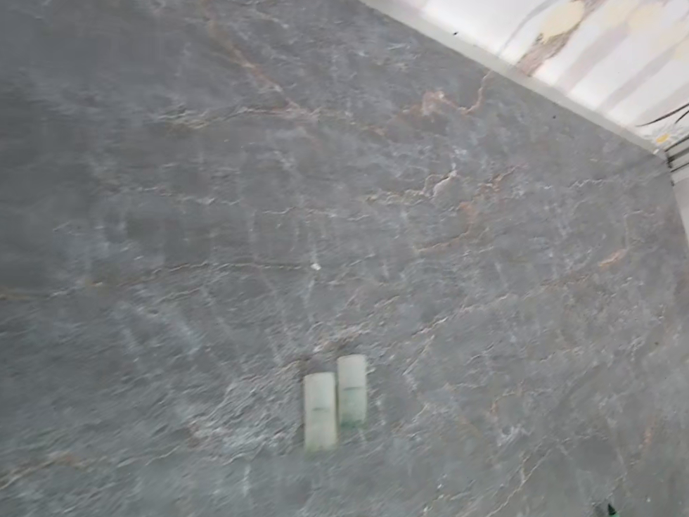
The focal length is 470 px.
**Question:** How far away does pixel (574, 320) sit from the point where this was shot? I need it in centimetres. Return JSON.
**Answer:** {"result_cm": 39.1}

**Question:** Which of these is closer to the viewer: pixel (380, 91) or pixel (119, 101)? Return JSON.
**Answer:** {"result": "pixel (119, 101)"}

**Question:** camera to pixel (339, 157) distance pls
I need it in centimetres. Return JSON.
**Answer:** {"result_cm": 31.6}

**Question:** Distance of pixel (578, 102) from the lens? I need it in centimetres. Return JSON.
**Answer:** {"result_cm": 56.0}

